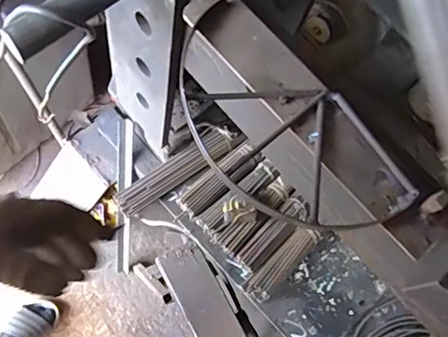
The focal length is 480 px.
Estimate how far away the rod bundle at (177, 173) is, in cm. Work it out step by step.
Edges: (121, 211), (229, 133)
Physical size ~ 26.6 cm
Size in pixels = sqrt((229 - 121)**2 + (211 - 133)**2) = 133 px
Depth = focal length * physical size / size in pixels = 480 * 26.6 / 133 = 96.0 cm
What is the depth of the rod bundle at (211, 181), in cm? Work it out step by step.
Edges: (182, 210), (254, 154)
Physical size ~ 18.0 cm
Size in pixels = sqrt((254 - 182)**2 + (210 - 154)**2) = 91 px
Depth = focal length * physical size / size in pixels = 480 * 18.0 / 91 = 94.9 cm
